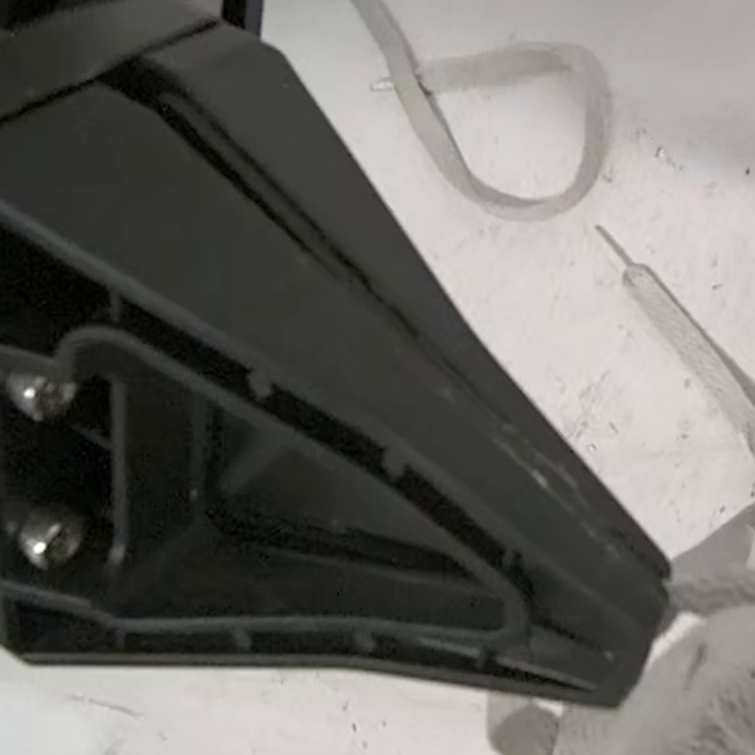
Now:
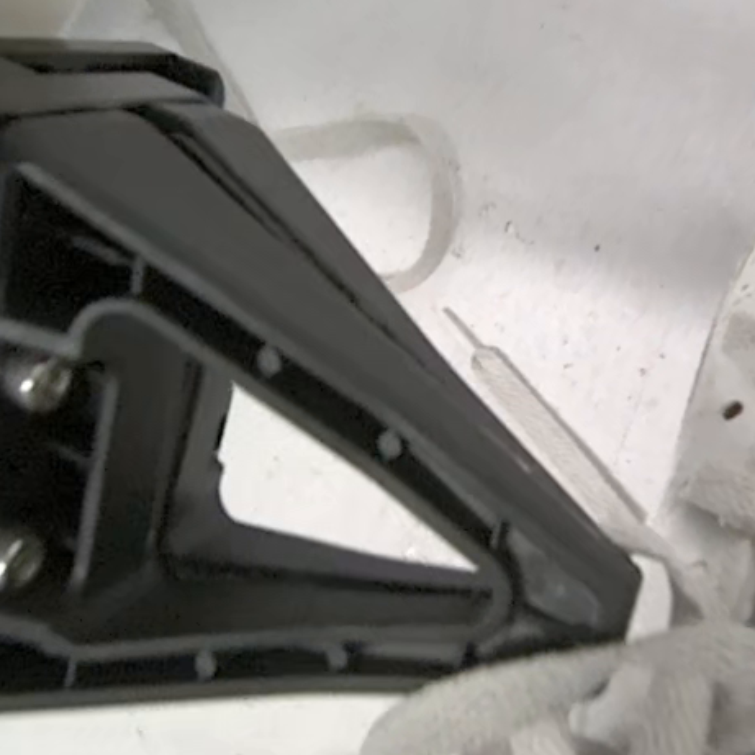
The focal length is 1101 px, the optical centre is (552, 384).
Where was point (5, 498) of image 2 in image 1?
moved
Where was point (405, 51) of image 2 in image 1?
out of view
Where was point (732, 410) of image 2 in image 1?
out of view
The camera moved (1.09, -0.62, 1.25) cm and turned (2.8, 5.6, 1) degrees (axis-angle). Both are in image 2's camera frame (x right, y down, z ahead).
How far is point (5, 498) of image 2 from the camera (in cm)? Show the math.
Same point in image 1: it moved, so can't triangulate
Estimated depth ≈ 11.3 cm
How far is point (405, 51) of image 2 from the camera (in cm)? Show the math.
Same point in image 1: out of view, so can't triangulate
Estimated depth ≈ 33.2 cm
